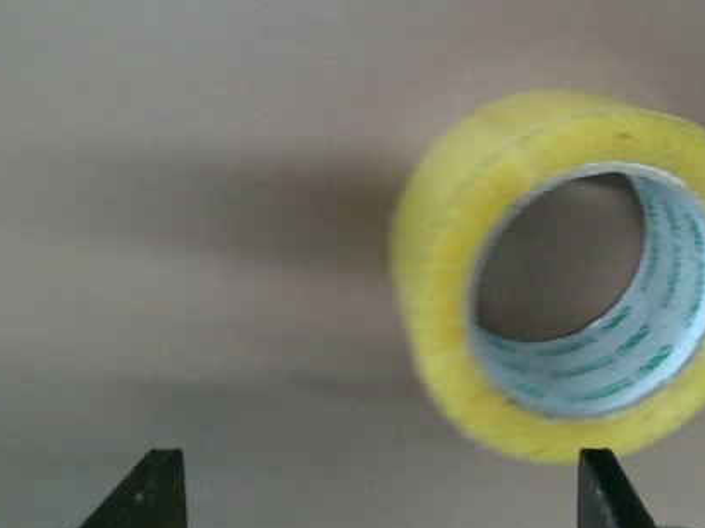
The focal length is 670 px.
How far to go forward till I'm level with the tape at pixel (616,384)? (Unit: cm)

4.8

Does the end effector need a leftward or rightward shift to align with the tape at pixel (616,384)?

right

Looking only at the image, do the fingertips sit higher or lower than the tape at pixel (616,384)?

lower

